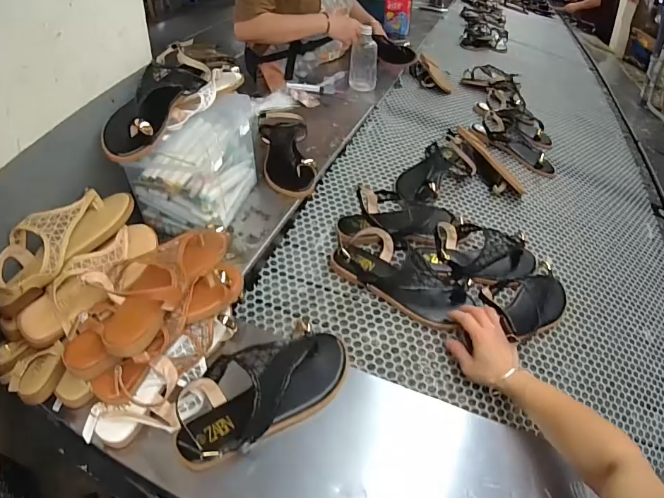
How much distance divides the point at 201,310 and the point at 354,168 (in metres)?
0.48

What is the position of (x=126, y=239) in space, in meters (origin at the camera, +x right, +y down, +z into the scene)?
(-0.268, -0.017, 0.527)

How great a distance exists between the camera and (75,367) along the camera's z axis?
0.41 meters

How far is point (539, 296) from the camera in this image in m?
0.60

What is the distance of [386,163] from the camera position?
2.970 ft

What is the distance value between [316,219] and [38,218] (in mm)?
458

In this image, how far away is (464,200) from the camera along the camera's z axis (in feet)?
2.72

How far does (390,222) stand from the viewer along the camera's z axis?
73.3 centimetres

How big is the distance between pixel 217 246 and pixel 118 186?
0.21 m

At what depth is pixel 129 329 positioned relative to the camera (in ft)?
1.40

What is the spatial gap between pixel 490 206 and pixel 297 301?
443 mm

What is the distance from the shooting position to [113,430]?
0.41 meters

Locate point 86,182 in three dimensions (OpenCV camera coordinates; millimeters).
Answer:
(-347, -105, 546)

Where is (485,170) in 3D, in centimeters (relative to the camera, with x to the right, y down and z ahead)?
(32.4, -16.8, 86.5)

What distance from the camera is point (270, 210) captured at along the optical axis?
72.4 centimetres

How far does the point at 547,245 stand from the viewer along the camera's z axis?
0.76 m
